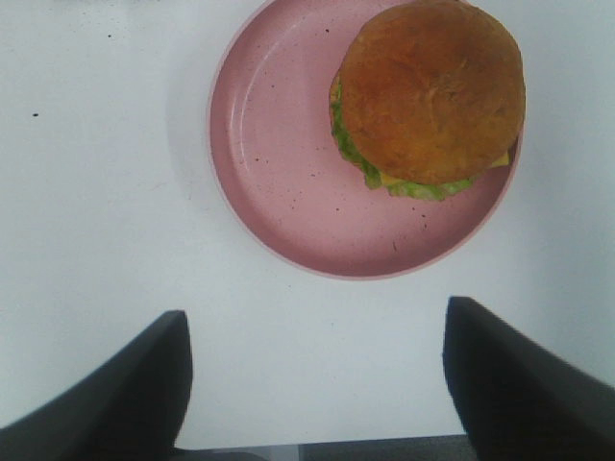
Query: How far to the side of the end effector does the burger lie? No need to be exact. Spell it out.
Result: right by six centimetres
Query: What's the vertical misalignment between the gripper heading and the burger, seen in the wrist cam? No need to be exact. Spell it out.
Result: up by four centimetres
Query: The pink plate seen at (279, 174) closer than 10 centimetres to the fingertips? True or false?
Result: false
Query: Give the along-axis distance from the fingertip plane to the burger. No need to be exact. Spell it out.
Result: fifteen centimetres
